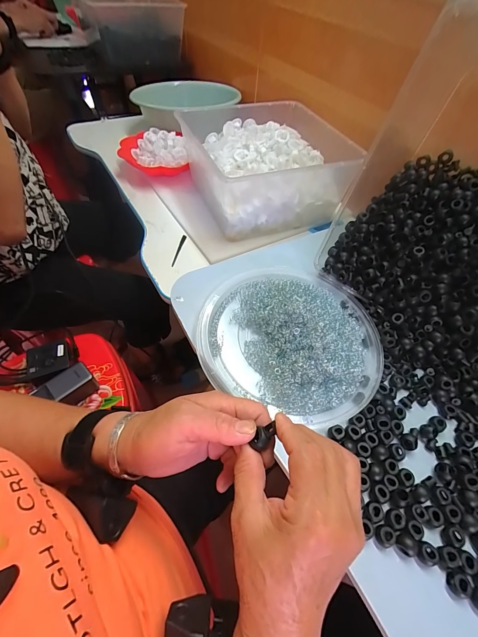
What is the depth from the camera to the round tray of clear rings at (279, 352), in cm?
38.2
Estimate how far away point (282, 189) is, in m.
0.585
